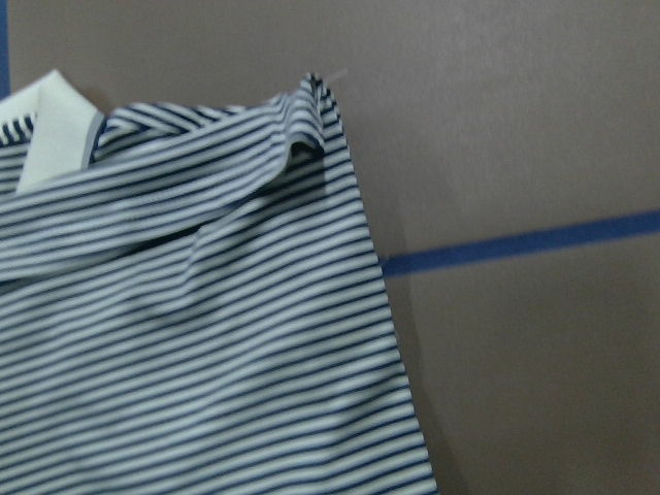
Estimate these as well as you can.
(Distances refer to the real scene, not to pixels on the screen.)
Pixel (x=78, y=479) and pixel (x=89, y=59) sit about 22.2 cm from each other.
In this image, the depth of pixel (x=541, y=173) is roughly 21.5 cm.
When pixel (x=155, y=224) and pixel (x=380, y=479) are compared by camera distance, the farther is pixel (x=155, y=224).
From the lens, pixel (x=89, y=59) is about 26.8 cm away.
The 3D distance between pixel (x=596, y=206) and pixel (x=380, y=479) comes to 15.1 cm.
